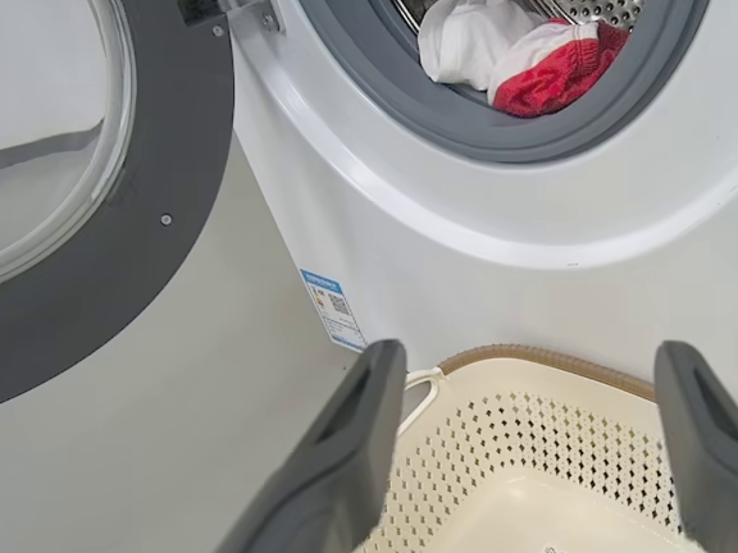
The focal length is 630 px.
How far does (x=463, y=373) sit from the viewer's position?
54.1 cm

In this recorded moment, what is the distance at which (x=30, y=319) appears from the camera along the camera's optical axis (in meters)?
0.507

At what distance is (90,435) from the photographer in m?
0.854

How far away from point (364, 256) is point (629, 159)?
12.12 inches

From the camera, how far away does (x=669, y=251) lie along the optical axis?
37.3 cm

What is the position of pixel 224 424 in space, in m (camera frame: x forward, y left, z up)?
(0.796, 0.169, -0.178)

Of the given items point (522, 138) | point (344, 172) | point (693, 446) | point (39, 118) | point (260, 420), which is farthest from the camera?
point (260, 420)

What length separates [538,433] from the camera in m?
0.556

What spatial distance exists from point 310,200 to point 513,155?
9.74 inches

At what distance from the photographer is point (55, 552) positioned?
2.313 ft

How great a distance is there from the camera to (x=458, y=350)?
61.7cm

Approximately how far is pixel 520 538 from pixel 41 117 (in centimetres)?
49.5

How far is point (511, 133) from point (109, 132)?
0.289 meters

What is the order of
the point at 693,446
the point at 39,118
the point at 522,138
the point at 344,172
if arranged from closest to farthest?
the point at 693,446, the point at 522,138, the point at 39,118, the point at 344,172

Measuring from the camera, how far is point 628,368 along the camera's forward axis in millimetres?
462

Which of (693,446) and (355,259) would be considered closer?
(693,446)

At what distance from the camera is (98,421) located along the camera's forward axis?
0.877 meters

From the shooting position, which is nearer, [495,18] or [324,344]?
[495,18]

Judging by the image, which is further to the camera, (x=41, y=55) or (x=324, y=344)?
(x=324, y=344)

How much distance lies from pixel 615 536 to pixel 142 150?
19.34 inches

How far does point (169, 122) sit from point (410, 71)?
190 millimetres

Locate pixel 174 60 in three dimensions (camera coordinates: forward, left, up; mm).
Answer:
(517, 141, 160)

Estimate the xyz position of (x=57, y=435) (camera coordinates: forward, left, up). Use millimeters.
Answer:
(874, 385, -203)
